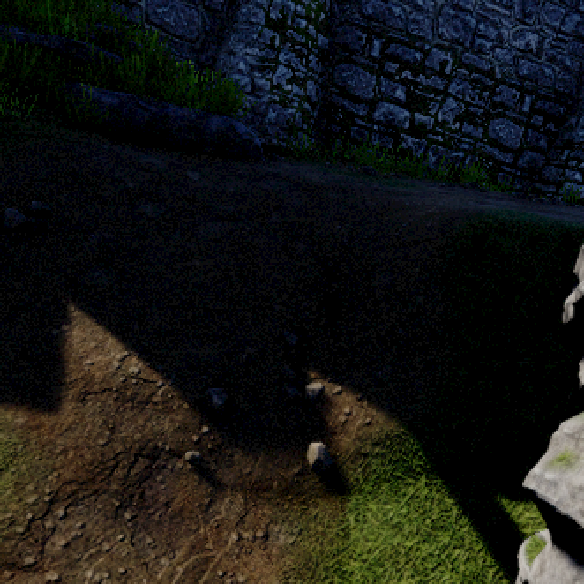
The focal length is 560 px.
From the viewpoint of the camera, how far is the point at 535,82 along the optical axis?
17.8m

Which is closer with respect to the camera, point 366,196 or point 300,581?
point 300,581

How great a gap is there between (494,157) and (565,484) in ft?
53.4

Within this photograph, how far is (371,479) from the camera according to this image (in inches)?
245

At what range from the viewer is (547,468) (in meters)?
3.69

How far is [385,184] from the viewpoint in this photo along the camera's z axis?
11.3 meters

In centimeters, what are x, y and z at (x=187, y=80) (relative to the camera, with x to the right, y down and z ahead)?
(-180, -363, 1127)

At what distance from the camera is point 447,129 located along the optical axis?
17.7 metres

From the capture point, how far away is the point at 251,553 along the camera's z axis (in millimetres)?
5309

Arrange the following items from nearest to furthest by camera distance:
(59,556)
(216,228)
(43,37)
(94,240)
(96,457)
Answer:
(59,556) → (96,457) → (94,240) → (216,228) → (43,37)

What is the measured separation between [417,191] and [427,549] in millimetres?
6940

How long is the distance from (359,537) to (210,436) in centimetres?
197

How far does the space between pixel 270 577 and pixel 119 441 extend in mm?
2073

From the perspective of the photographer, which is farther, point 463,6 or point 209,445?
point 463,6

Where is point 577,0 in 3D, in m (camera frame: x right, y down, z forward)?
(8.30, -8.13, 17.37)

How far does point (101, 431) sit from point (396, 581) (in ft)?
11.1

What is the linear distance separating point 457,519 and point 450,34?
49.1ft

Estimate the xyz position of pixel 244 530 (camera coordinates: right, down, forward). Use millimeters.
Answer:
(-489, 2455, 5496)

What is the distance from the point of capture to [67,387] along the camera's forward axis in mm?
6081

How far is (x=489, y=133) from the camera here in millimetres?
17961

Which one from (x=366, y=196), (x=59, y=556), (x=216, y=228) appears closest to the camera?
(x=59, y=556)

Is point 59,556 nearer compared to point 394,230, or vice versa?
point 59,556

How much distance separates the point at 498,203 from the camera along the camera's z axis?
1023cm
